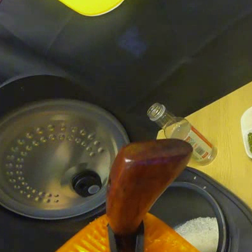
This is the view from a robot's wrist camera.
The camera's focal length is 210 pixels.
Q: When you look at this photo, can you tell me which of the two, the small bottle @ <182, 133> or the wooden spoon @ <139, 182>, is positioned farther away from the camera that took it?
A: The small bottle.
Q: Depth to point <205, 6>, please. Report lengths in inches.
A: 17.2 in or so.
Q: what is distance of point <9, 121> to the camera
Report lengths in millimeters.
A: Somewhere near 190 mm.
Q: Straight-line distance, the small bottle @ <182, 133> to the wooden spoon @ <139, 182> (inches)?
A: It's about 13.9 in.
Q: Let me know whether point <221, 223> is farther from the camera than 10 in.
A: Nope
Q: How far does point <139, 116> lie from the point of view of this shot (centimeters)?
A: Maybe 77.1 cm.
